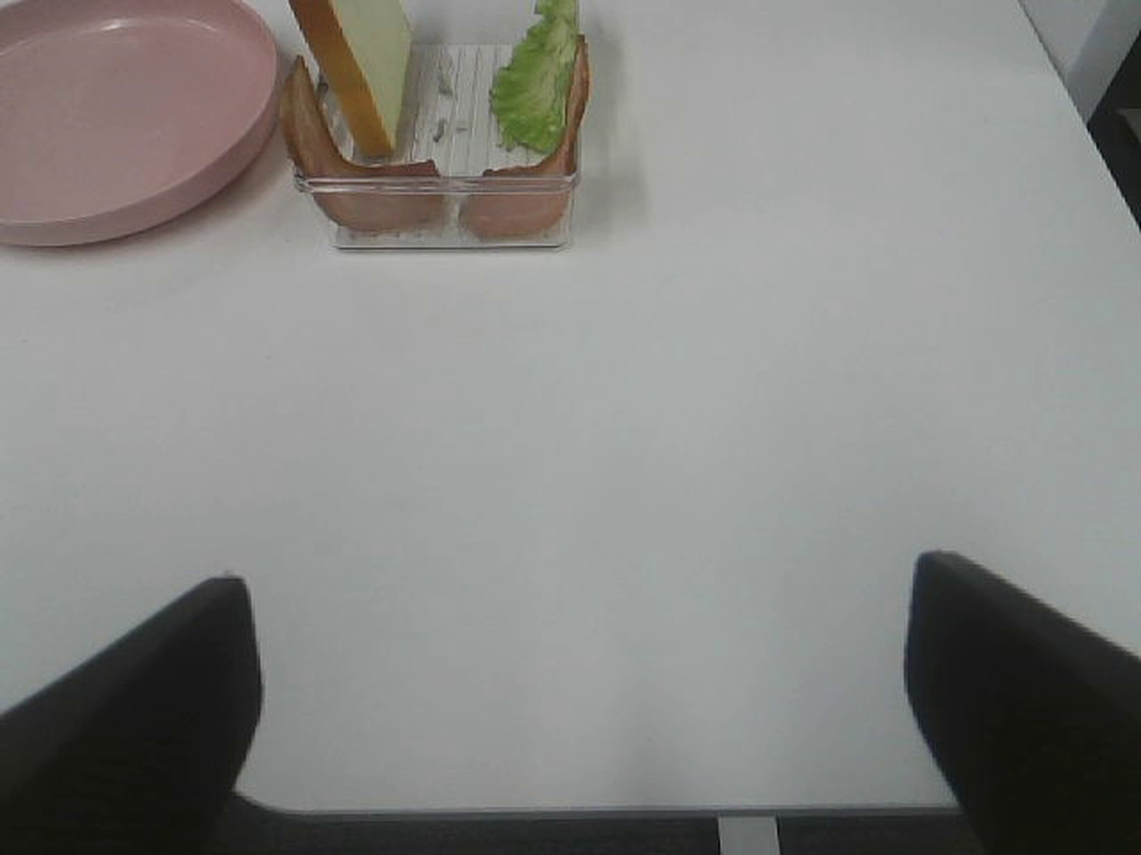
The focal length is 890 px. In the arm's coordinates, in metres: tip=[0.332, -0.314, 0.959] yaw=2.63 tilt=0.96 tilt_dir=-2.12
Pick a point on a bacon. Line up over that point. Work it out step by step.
Bacon: pixel (384, 198)
Spot straight below the gripper: (523, 853)
Error right in the picture ≈ -0.072 m
Error up in the picture ≈ 0.268 m
Picture right, in the arm's axes = (cos(yaw), sin(yaw)) = (cos(2.63), sin(2.63)) = (-0.872, 0.490)
Picture up, in the arm's axes = (-sin(yaw), cos(yaw)) = (-0.490, -0.872)
Move = error right * picture right + error up * picture up = -0.072 * (-0.872, 0.490) + 0.268 * (-0.490, -0.872) = (-0.069, -0.269) m
Goal = tip + move = (0.332, -0.314) + (-0.069, -0.269) = (0.263, -0.583) m
Distance to move = sqrt((-0.069)^2 + (-0.269)^2) = 0.278 m
Lined up before the move (within 0.02 m)? 0.278 >= 0.02, so no
